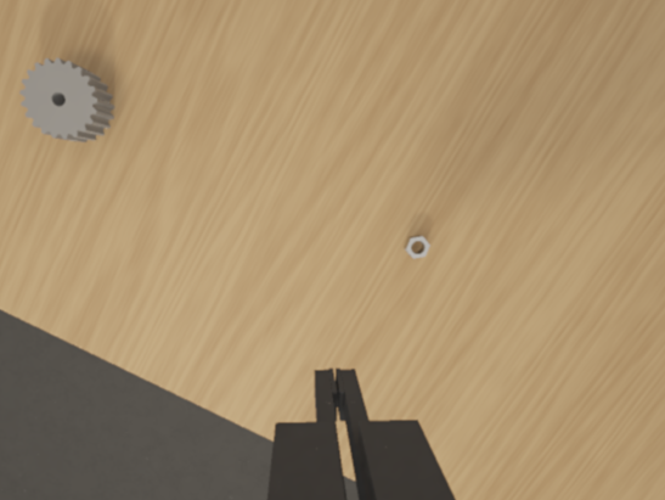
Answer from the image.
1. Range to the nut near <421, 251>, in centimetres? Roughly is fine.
23 centimetres.
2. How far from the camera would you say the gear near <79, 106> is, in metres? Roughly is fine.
0.18 metres.
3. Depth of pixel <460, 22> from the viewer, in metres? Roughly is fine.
0.21 metres.
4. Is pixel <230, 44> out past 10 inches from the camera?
Nope.
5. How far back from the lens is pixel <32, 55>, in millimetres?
190 millimetres.
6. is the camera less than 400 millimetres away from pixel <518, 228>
Yep.
